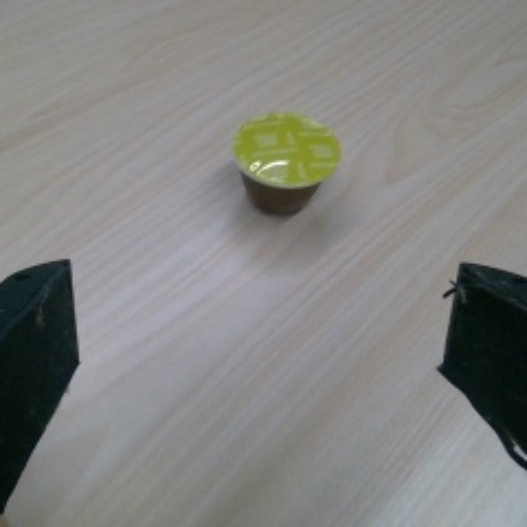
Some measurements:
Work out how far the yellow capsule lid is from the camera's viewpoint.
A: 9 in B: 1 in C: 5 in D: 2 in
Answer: A
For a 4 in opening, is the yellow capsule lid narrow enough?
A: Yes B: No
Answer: A
